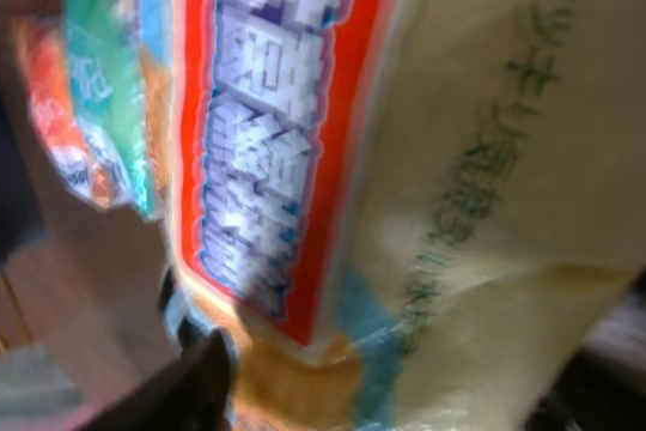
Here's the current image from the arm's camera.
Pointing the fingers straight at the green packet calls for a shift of 7.2 centimeters to the left and 7.5 centimeters up.
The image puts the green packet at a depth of 10.6 centimeters.
